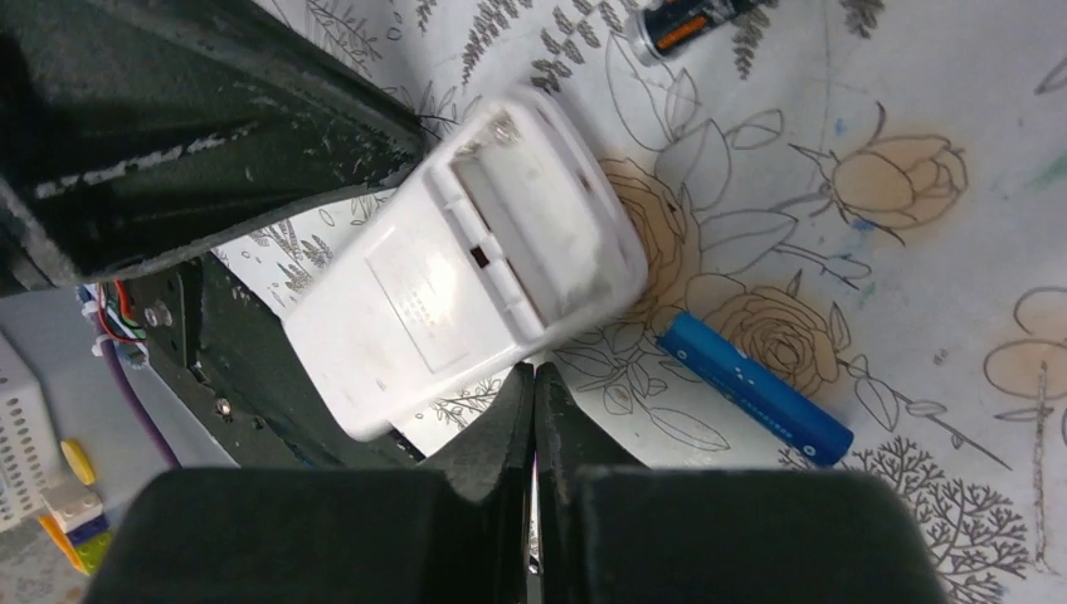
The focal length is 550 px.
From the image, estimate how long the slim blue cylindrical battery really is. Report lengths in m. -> 0.042 metres.
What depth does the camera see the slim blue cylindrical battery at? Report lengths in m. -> 0.111 metres.
